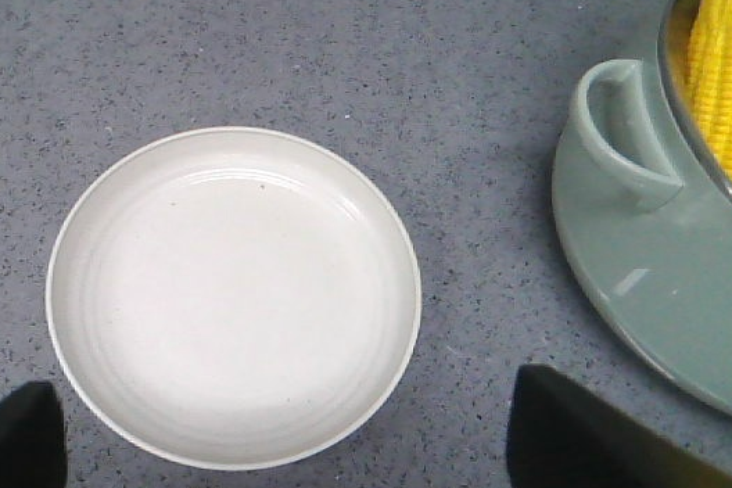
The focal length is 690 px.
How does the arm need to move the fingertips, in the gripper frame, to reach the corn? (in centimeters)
right by 19.9, up by 2.8 and forward by 21.9

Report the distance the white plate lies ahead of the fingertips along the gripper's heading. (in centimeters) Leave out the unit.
24.1

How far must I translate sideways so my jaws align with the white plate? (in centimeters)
left by 2.4

